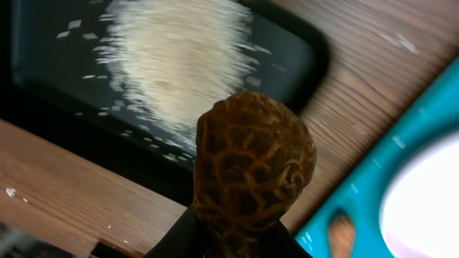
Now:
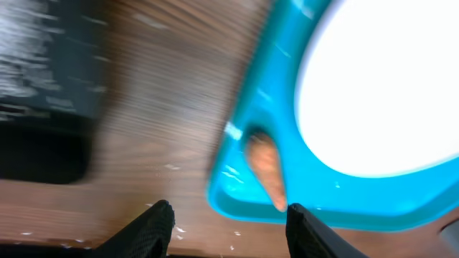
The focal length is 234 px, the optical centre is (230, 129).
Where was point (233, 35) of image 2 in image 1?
[346, 148]
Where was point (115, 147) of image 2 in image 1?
hidden
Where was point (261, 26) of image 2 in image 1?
[366, 147]
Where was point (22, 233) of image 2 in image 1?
[123, 240]
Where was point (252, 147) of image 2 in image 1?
[337, 225]
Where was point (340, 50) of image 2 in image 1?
[419, 174]
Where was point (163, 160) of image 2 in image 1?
hidden
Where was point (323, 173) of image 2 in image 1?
out of view
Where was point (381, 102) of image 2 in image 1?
[445, 216]
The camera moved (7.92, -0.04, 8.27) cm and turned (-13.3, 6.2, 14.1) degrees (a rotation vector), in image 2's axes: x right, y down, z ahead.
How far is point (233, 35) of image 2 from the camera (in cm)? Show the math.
In image 1: (346, 148)
Lens distortion: small
Corrected for the turn = (346, 148) rotated by (13.3, -6.2, -14.1) degrees = (313, 69)
Disparity in x = 313 - 233 = 80 px
Pixels from centre = 313 - 230 = 83 px
Depth = (focal length * move right - pixels from centre * move ahead) / disparity = (234 * 7.92 - 83 * 8.27) / 80 = (1853.28 - 686.41) / 80 = 1166.87 / 80 = 14.6 cm
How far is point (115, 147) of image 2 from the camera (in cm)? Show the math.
In image 1: hidden, so can't triangulate
Depth: about 19.2 cm
